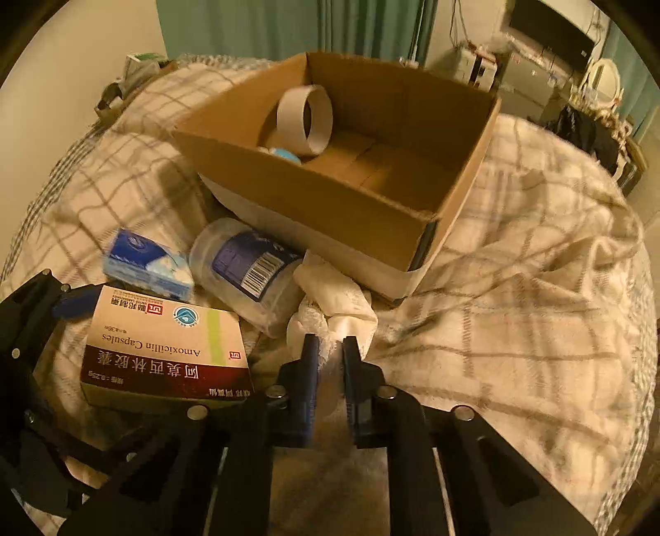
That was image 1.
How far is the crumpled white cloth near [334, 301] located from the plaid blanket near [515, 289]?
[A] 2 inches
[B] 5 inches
B
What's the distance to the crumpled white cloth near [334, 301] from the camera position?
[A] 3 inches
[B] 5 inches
B
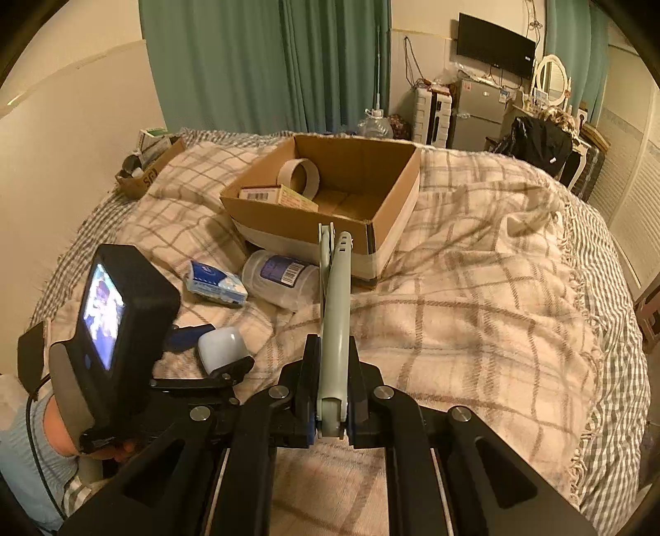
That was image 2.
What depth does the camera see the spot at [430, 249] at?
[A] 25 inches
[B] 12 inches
B
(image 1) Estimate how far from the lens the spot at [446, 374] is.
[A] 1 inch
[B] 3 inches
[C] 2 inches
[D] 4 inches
D
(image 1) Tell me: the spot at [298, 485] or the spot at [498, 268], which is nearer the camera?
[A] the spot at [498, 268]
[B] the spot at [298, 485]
B
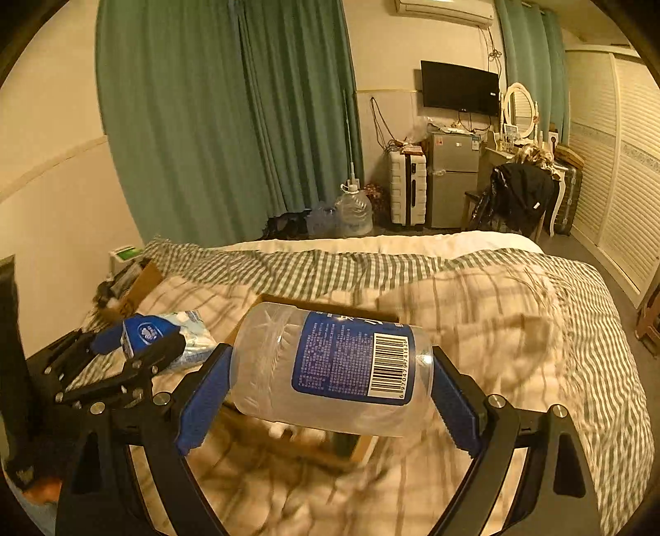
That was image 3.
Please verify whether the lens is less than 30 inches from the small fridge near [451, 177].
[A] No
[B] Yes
A
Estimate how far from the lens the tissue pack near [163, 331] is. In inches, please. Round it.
6 inches
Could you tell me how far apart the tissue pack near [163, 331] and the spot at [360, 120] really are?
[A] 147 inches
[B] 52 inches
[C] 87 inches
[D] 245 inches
C
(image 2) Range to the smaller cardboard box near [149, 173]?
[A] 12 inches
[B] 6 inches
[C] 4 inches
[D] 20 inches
D
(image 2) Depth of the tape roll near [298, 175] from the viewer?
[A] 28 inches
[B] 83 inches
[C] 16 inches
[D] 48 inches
C
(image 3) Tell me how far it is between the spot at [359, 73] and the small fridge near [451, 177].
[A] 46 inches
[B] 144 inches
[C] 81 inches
A
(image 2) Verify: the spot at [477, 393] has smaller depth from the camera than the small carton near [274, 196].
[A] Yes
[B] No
A
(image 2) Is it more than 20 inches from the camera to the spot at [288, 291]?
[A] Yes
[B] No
B
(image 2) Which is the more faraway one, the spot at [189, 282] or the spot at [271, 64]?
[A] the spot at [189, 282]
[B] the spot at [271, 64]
B
